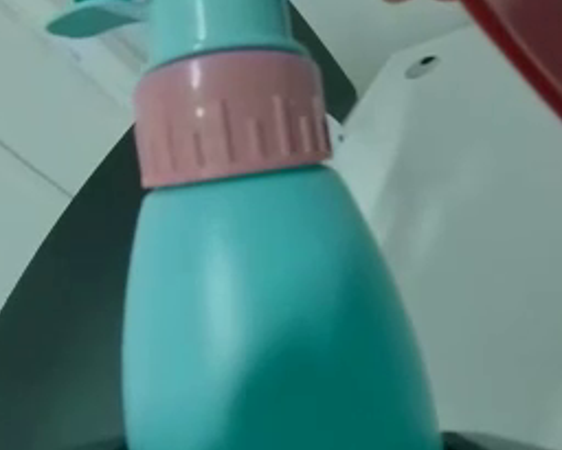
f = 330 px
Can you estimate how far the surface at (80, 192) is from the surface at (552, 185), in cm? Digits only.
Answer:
46.5
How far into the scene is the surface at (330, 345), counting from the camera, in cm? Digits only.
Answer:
6.0
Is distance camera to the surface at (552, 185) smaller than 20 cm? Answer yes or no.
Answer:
no
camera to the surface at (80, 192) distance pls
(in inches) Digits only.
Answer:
13.4
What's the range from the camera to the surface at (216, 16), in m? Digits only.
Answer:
0.071
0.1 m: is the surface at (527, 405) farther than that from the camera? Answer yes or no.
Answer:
yes
